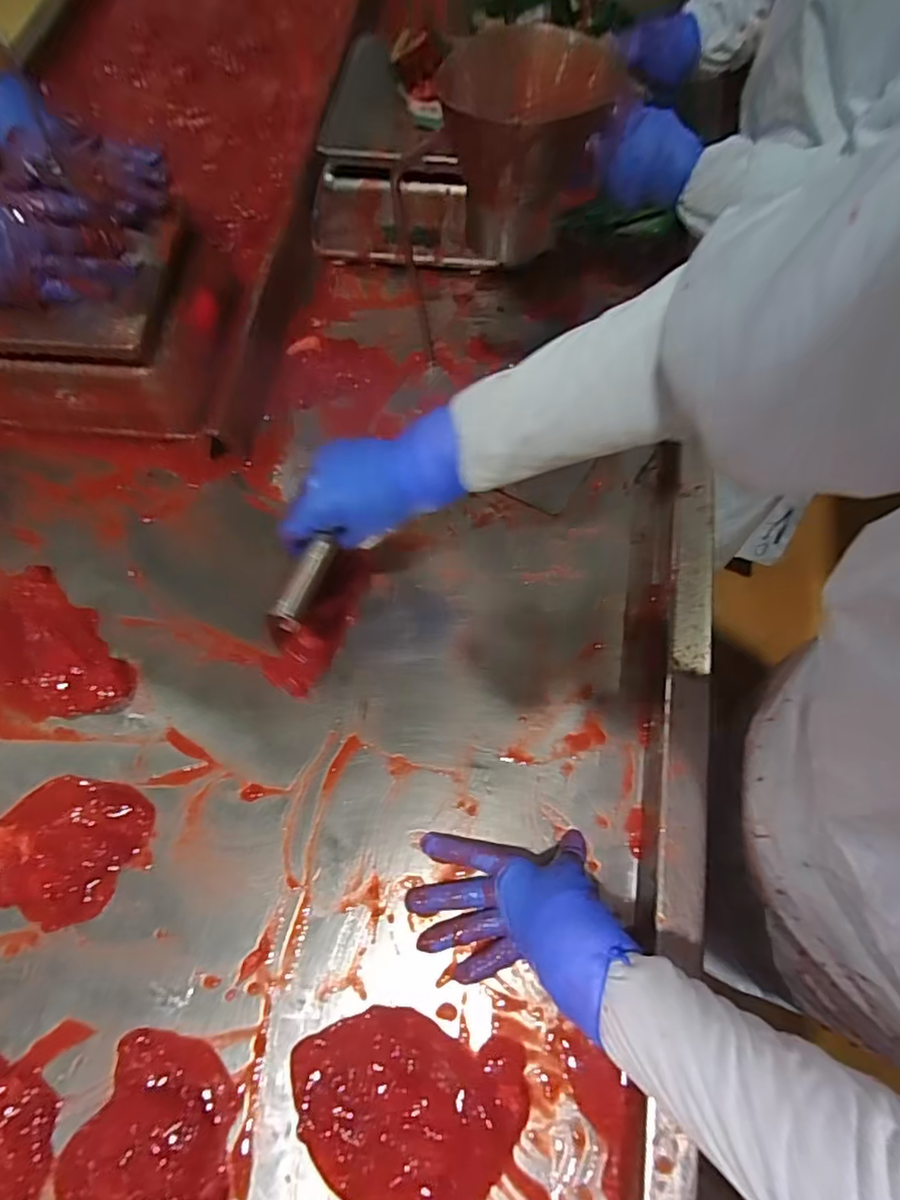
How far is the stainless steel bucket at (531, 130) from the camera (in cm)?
48.1
